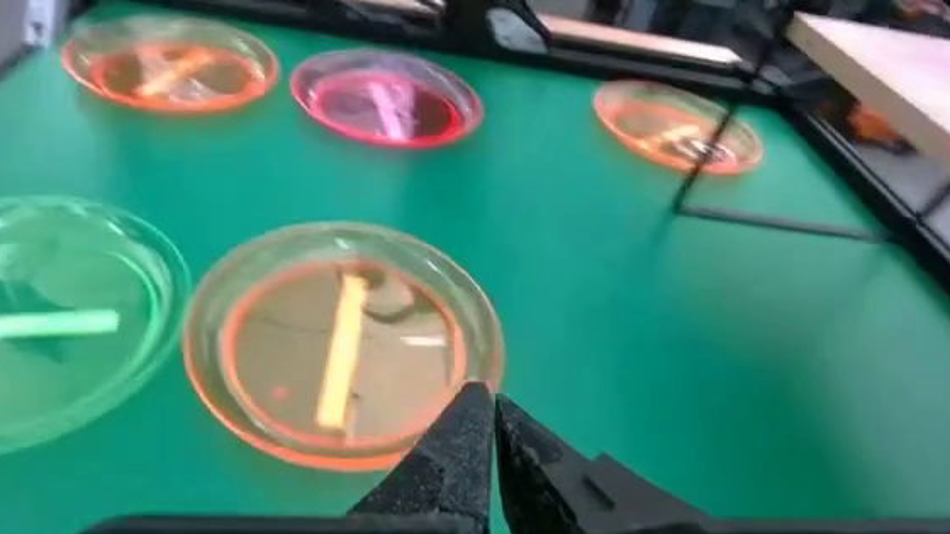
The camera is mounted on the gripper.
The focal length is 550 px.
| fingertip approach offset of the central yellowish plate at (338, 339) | 16.4 cm |
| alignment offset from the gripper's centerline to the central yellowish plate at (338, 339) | 5.8 cm to the left / 5.9 cm down |
